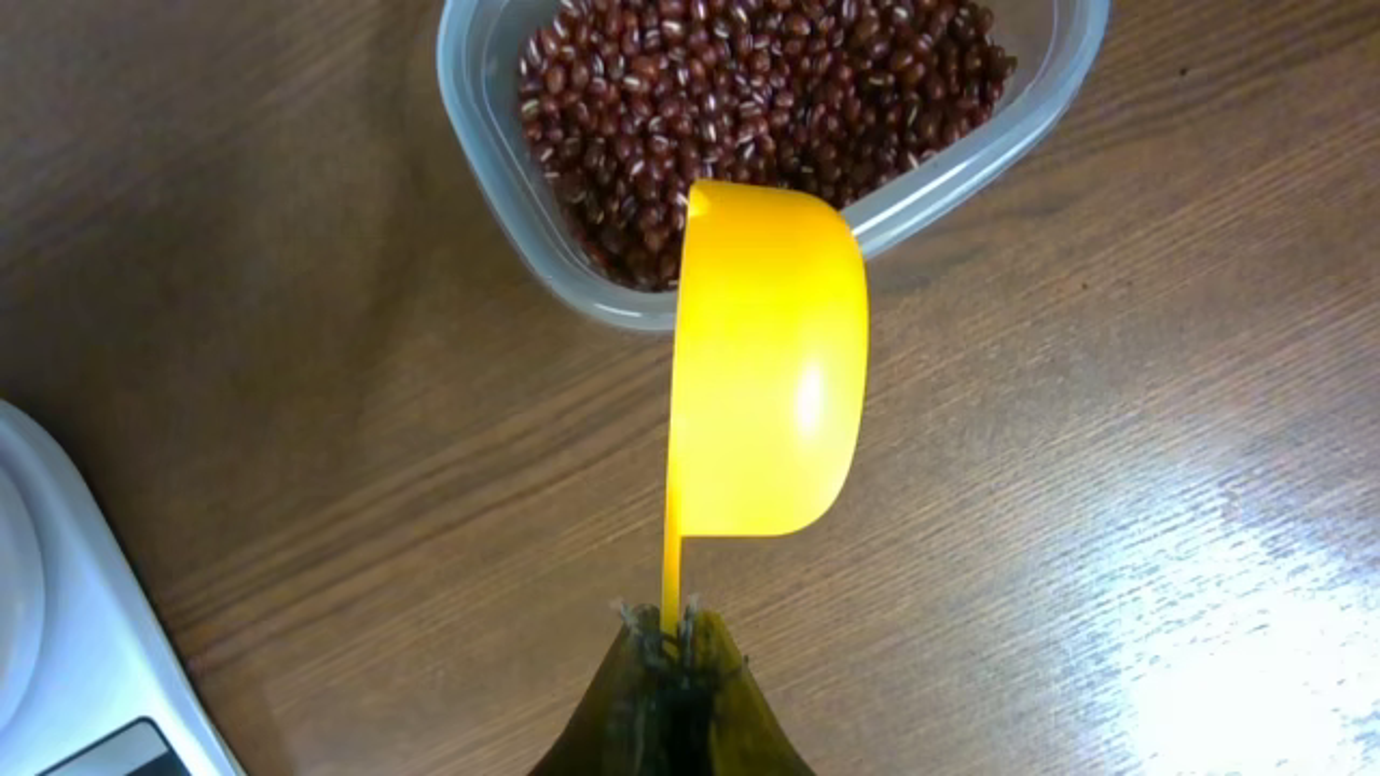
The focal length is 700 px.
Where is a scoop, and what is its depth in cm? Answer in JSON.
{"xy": [768, 373], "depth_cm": 9.5}
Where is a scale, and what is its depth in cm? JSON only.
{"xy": [102, 718], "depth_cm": 24.1}
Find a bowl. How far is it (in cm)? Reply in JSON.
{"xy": [1061, 61], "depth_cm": 16.8}
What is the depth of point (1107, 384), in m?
0.23
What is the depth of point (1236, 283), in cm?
23.1
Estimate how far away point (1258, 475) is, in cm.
23.0
